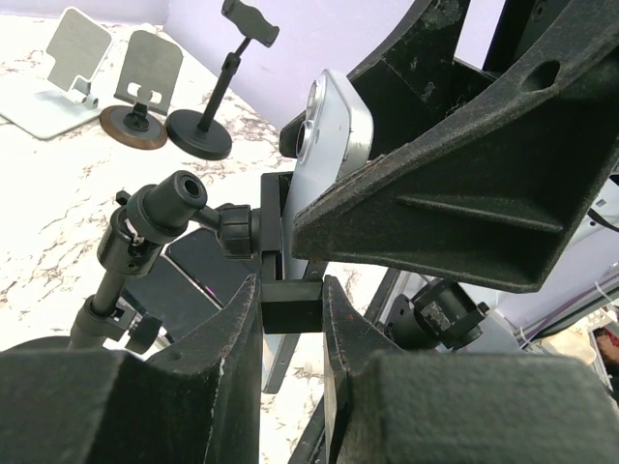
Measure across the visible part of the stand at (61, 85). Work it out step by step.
Real size: about 15.5 cm
Endpoints: (22, 128), (109, 33)
Size in the image = sqrt((109 - 22)^2 + (128 - 33)^2) = 129 px
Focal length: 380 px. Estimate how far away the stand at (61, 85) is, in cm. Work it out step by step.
Distance = focal length * real size / size in the image = 380 * 15.5 / 129 = 45.7 cm
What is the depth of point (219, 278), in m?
0.453
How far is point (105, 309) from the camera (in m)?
0.209
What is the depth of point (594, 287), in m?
0.684
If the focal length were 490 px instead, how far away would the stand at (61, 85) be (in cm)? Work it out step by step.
Distance = focal length * real size / size in the image = 490 * 15.5 / 129 = 58.9 cm
